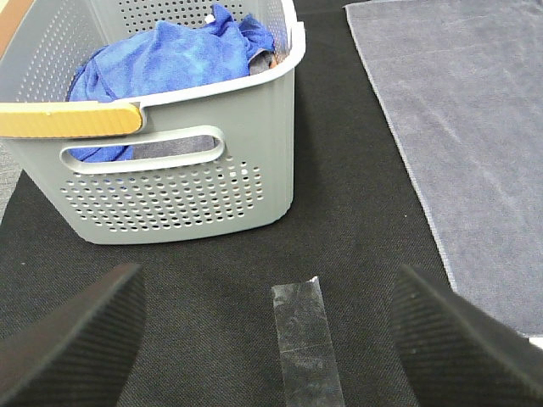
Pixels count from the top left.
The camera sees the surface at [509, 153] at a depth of 48 centimetres.
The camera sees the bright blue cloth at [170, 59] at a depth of 48 centimetres.
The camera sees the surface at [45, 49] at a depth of 45 centimetres.
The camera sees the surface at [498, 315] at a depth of 36 centimetres.
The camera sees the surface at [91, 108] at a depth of 27 centimetres.
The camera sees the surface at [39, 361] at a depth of 7 centimetres.
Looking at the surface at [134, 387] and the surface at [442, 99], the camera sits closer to the surface at [134, 387].
